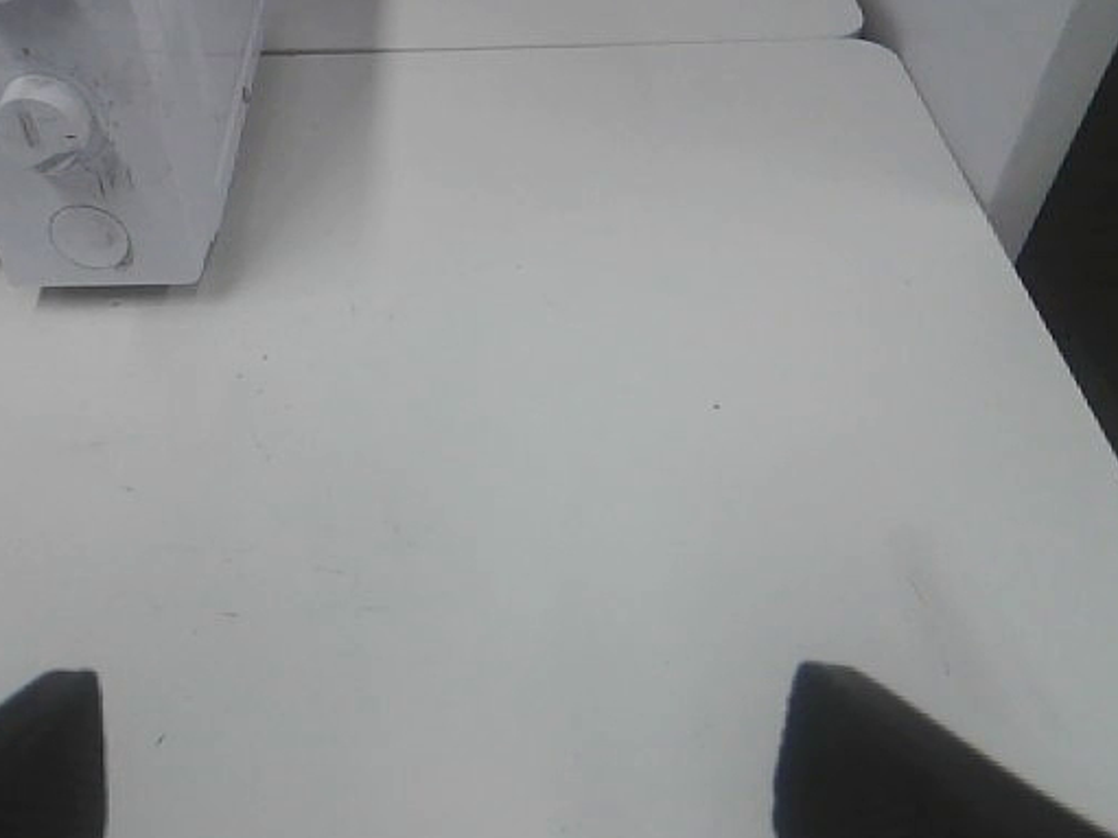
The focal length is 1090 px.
[request] If the round button at (88, 235) must end up exactly halfway across the photo, which way does it travel, right or left?
[reply] Right
[request] If the round button at (88, 235) were pushed directly away from the centre of the photo, which way would it move in the image, right or left?
[reply] Left
